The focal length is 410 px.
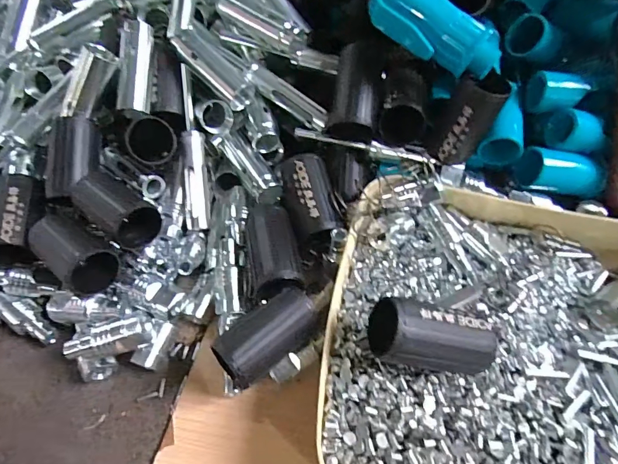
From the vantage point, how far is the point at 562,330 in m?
0.27

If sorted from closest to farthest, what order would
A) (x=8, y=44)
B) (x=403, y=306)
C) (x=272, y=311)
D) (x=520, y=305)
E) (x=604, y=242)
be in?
(x=403, y=306)
(x=272, y=311)
(x=520, y=305)
(x=604, y=242)
(x=8, y=44)

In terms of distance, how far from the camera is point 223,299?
0.28m

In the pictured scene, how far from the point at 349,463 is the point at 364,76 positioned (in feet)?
0.79

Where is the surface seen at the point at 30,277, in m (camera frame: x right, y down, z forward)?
(-0.195, 0.032, 0.284)

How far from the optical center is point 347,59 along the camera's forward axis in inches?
11.59

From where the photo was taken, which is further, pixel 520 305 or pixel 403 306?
pixel 520 305

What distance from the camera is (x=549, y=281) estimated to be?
0.964 ft

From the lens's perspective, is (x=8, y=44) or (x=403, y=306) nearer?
(x=403, y=306)

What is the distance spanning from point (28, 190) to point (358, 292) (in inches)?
9.95

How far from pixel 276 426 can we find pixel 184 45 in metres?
0.28

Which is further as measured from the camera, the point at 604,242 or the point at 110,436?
the point at 604,242

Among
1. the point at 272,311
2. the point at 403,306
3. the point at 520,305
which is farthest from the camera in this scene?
the point at 520,305

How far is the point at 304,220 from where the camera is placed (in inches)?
11.15

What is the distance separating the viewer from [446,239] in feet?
0.95

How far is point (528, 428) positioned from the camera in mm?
221

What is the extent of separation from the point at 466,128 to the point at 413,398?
0.18 meters

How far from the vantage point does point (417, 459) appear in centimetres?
20.4

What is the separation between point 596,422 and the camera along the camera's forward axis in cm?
22.6

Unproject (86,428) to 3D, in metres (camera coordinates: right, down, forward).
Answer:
(-0.140, 0.124, 0.255)

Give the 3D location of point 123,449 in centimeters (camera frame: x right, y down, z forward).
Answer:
(-11.4, 13.3, 24.8)

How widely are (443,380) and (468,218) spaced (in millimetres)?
125

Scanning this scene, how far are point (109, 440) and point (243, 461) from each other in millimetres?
86
